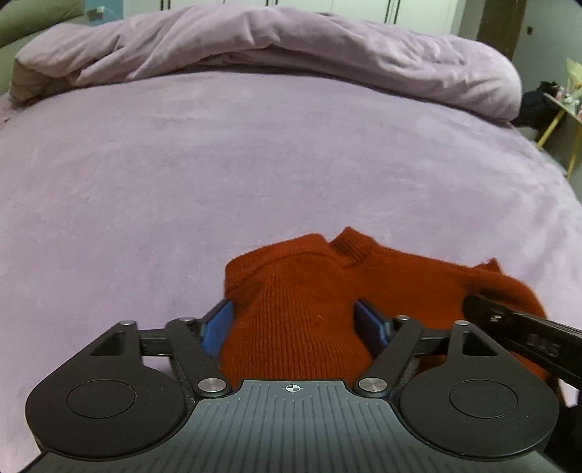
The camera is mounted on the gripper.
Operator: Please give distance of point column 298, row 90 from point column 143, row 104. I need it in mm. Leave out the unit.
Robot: 273
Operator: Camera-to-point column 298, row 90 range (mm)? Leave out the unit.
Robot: 429
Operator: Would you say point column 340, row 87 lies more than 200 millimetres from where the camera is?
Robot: yes
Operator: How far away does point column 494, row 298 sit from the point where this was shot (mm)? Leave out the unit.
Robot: 141
